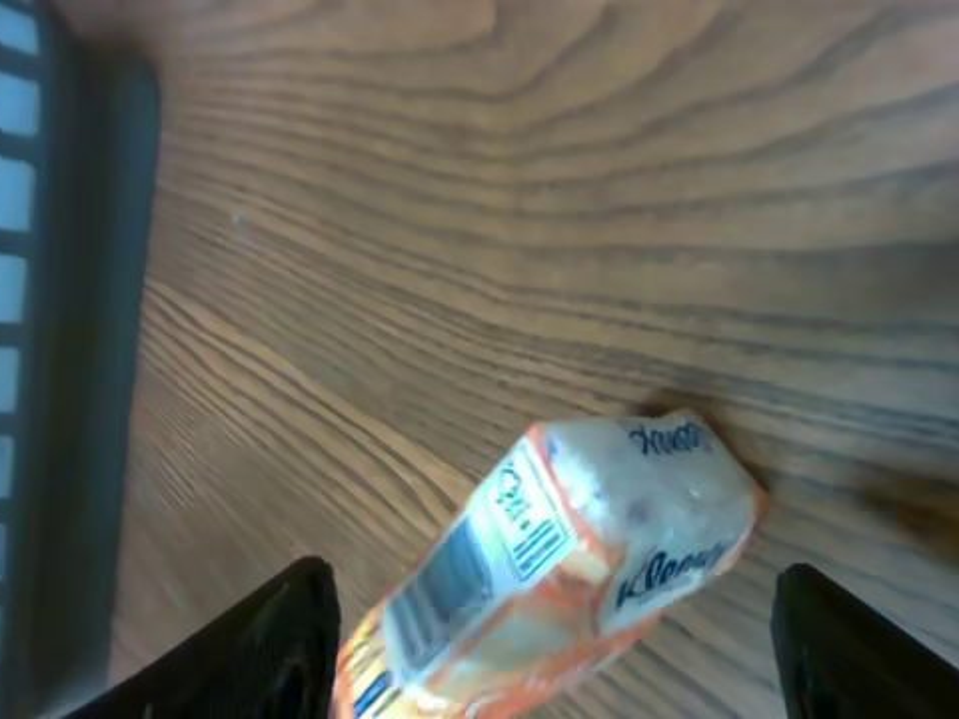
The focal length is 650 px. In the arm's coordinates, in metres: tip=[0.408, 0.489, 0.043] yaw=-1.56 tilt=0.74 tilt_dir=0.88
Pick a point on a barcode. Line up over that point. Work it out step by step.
Barcode: pixel (446, 592)
Where the gripper would land: (570, 594)
Error right in the image ≈ -0.018 m
Error up in the image ≈ -0.002 m
Image right, in the arm's axes = (cos(yaw), sin(yaw)) = (cos(-1.56), sin(-1.56)) = (0.011, -1.000)
Image up, in the arm's axes = (-sin(yaw), cos(yaw)) = (1.000, 0.011)
Move = error right · image right + error up · image up = -0.018 · (0.011, -1.000) + (-0.002) · (1.000, 0.011) = (-0.002, 0.018) m
Target = tip + move = (0.408, 0.489) + (-0.002, 0.018) = (0.406, 0.507) m
Distance to move = √((-0.002)² + 0.018²) = 0.018 m
Lined up before moving (within 0.02 m)? 0.018 < 0.02, so yes
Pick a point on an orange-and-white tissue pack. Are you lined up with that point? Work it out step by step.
Orange-and-white tissue pack: pixel (610, 512)
Where the gripper would land: (570, 594)
Error right in the image ≈ 0.007 m
Error up in the image ≈ 0.013 m
Image right, in the arm's axes = (cos(yaw), sin(yaw)) = (cos(-1.56), sin(-1.56)) = (0.011, -1.000)
Image up, in the arm's axes = (-sin(yaw), cos(yaw)) = (1.000, 0.011)
Move = error right · image right + error up · image up = 0.007 · (0.011, -1.000) + 0.013 · (1.000, 0.011) = (0.013, -0.007) m
Target = tip + move = (0.408, 0.489) + (0.013, -0.007) = (0.421, 0.482) m
Distance to move = √(0.013² + (-0.007)²) = 0.015 m
Lined up (within 0.02 m)? 0.015 < 0.02, so yes
